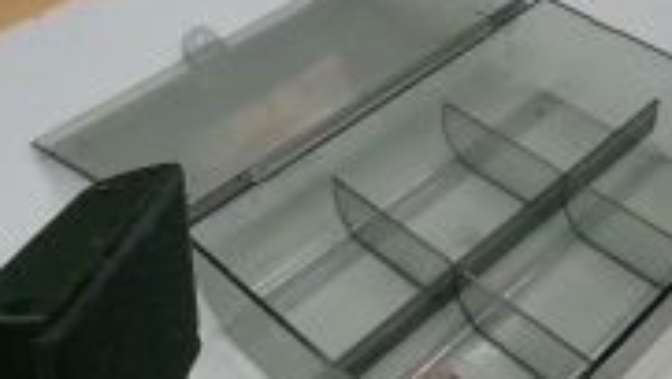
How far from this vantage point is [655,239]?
265mm

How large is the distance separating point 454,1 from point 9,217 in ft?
0.764

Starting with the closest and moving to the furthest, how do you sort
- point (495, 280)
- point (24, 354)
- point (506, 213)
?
point (24, 354) < point (495, 280) < point (506, 213)

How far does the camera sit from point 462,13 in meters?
0.404

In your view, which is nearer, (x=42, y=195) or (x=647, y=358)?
(x=647, y=358)

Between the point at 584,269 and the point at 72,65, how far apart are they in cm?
25.7

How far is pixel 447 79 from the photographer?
313 mm

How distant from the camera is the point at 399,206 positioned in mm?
309

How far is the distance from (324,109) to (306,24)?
68 millimetres

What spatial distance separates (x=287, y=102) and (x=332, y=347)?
0.131m

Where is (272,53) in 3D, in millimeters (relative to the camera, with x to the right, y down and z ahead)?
(-29, -63, 386)

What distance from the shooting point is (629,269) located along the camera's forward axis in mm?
280

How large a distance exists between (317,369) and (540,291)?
0.095m

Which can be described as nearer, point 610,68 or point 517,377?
point 517,377

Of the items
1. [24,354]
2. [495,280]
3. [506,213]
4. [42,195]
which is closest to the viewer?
[24,354]

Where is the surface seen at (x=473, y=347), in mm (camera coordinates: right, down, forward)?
(45, 52, 259)

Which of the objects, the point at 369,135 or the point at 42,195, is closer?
the point at 369,135

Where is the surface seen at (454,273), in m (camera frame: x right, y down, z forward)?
(0.039, 0.027, 0.258)

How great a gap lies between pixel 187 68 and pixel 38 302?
1.043ft

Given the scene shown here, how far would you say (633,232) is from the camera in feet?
0.884

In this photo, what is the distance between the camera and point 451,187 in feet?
1.035

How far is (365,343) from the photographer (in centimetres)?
24.5

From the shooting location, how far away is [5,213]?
328mm
